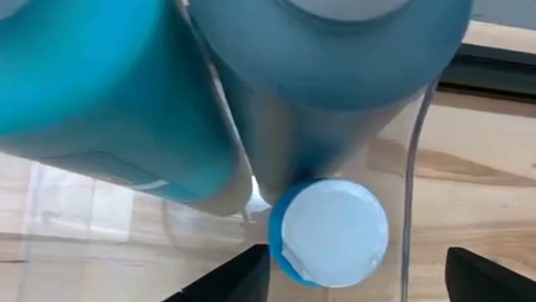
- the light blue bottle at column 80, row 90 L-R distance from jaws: Left 4.7 cm
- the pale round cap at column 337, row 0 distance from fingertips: 7.3 cm
